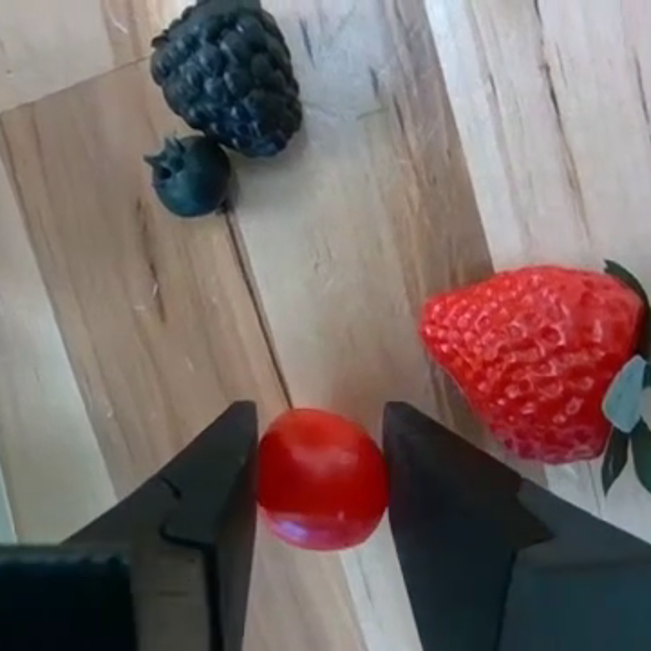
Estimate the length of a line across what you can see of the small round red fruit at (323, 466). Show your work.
Actual size ≈ 2.3 cm
Endpoints: (323, 411), (323, 550)
Size in the image = 550 - 411 = 139 px
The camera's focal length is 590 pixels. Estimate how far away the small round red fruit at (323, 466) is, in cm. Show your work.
Depth = focal length · actual size / size in the image = 590 · 2.3 / 139 = 9.8 cm
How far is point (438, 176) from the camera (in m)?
0.106
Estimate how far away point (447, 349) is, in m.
0.098
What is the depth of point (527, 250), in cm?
10.6
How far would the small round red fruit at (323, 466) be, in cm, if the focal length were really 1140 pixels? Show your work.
Depth = focal length · actual size / size in the image = 1140 · 2.3 / 139 = 18.9 cm
